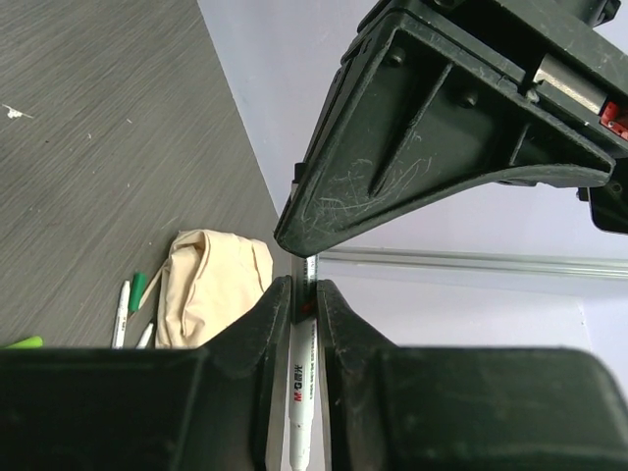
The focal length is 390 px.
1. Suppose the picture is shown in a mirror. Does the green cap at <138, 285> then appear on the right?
yes
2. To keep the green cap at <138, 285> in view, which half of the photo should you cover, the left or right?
right
